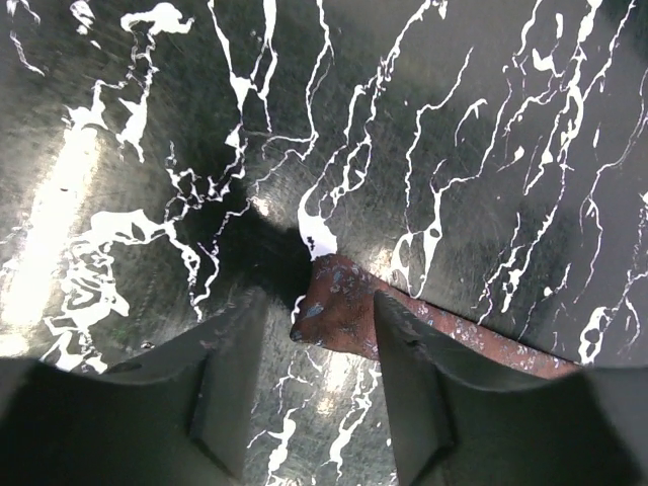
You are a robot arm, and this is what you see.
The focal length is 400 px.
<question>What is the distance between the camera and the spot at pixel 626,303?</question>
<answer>275 mm.</answer>
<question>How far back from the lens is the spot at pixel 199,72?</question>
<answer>150 mm.</answer>
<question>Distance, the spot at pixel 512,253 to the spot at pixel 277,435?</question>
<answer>162 mm.</answer>
